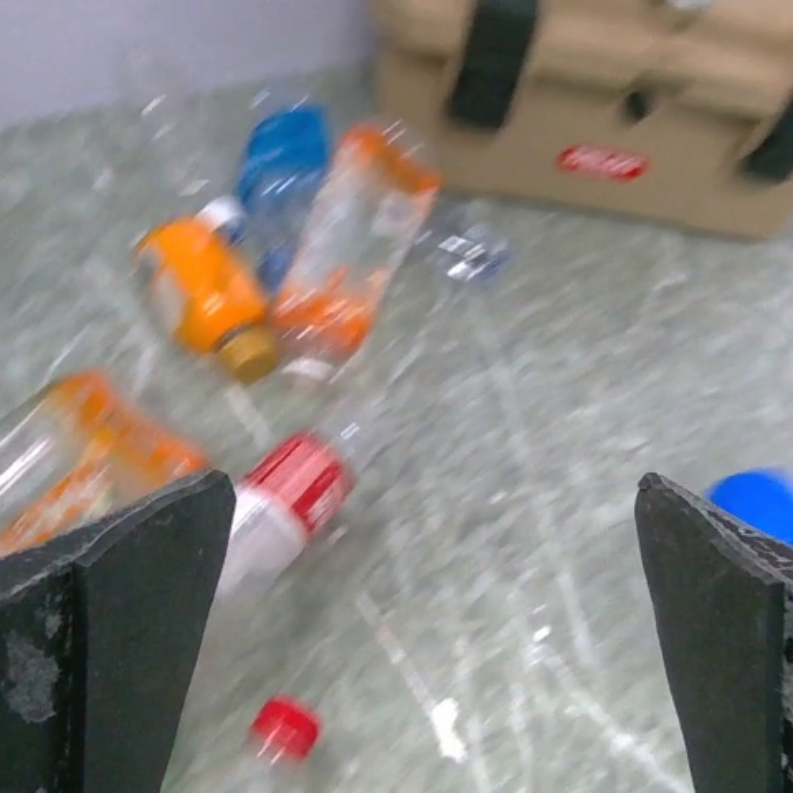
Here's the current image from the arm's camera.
From which side should air be blown at the orange-labelled bottle at column 207, row 298 to move it toward the photo's middle, left or right?
Answer: left
If y counts upward from the bottom of the image, does min(y of the orange-labelled bottle at column 207, row 298, y of the red cap at column 284, row 726) equal the y of the orange-labelled bottle at column 207, row 298?
Answer: no
To separate the orange-labelled bottle at column 207, row 298 from the gripper, is it good advice to move the orange-labelled bottle at column 207, row 298 toward the camera image's left?
Answer: yes
